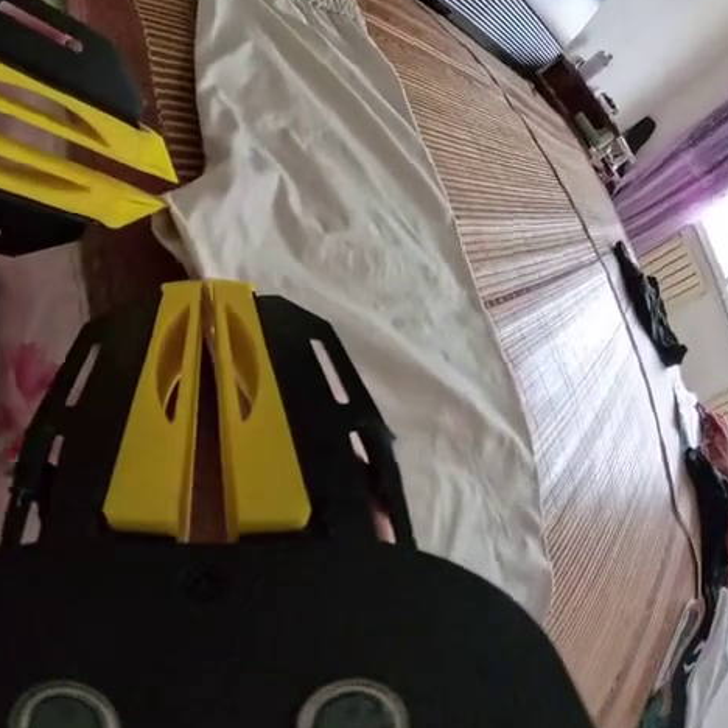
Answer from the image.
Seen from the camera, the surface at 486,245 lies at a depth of 95.7 cm.
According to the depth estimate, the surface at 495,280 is 93.0 cm from the camera.
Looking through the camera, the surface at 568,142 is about 263.7 cm away.
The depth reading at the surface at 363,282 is 56.7 cm.
